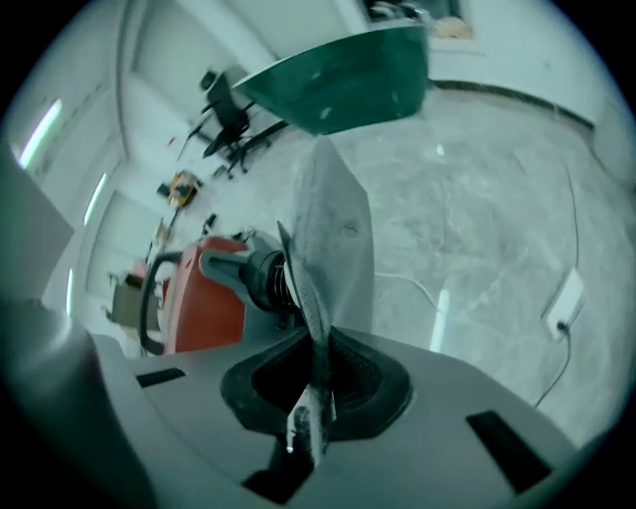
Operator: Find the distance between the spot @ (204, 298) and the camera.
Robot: 0.114 m
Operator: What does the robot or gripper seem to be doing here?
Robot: Handling a red item with a black handle
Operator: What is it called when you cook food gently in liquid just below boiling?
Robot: Simmering
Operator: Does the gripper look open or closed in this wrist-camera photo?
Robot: It looks closed, with its fingers pressed together.
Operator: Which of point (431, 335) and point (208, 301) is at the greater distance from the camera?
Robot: Point (431, 335)
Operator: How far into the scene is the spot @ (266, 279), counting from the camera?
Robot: 0.120 m
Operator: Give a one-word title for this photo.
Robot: Workshop
